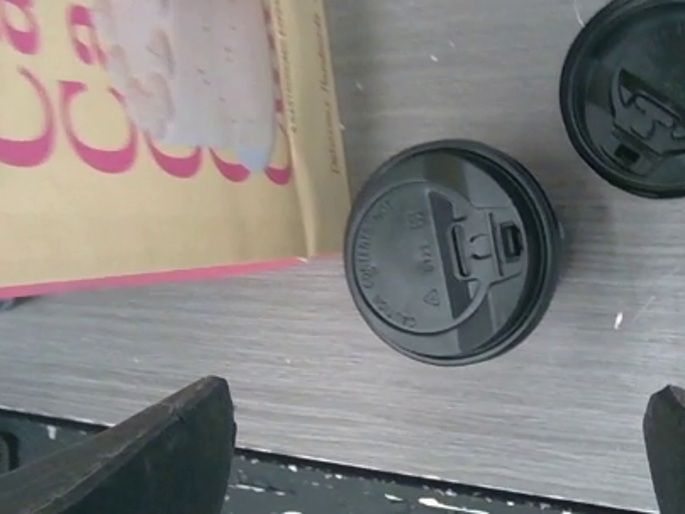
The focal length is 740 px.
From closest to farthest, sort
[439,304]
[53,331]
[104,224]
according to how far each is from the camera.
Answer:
[104,224]
[439,304]
[53,331]

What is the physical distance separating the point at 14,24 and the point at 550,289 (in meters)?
0.194

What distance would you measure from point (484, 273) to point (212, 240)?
108 millimetres

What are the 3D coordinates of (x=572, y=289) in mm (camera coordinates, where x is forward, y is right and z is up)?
(356, 116, -16)

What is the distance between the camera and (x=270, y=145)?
349mm

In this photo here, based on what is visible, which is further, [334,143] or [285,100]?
[334,143]

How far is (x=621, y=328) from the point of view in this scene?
34.5 centimetres

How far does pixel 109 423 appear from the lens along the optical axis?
512 mm

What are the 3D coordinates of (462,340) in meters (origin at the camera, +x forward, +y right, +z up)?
(0.274, 0.046, -0.032)

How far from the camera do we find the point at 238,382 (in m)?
0.458

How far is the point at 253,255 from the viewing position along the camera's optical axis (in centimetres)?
32.4

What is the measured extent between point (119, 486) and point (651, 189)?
0.882 ft

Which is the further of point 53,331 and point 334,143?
point 53,331

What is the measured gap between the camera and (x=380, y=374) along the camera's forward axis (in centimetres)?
41.1

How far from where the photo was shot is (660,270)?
334mm

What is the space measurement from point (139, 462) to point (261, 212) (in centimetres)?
23.3

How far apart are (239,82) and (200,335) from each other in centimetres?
18.8

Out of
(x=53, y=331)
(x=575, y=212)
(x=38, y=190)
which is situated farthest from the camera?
(x=53, y=331)

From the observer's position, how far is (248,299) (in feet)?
1.477

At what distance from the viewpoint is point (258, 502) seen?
457 millimetres

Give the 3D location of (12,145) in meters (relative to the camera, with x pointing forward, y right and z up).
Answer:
(0.228, -0.093, 0.031)

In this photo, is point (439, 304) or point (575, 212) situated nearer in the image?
point (439, 304)

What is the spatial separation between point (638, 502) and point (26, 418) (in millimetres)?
422
